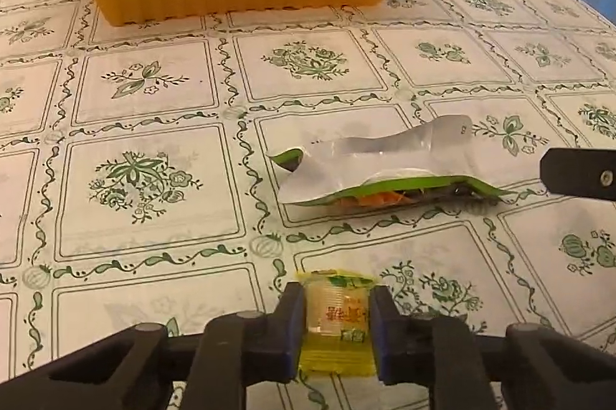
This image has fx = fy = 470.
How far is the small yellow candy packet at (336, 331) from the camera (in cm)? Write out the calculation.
Real size ≈ 3.5 cm
Opposite edges: (336, 270), (337, 376)
Size in the image = √((337 − 336)² + (376 − 270)²) = 106 px
Depth = focal length × real size / size in the image = 470 × 3.5 / 106 = 15.5 cm
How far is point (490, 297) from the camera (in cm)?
18.5
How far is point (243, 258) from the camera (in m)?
0.18
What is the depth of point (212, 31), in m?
0.30
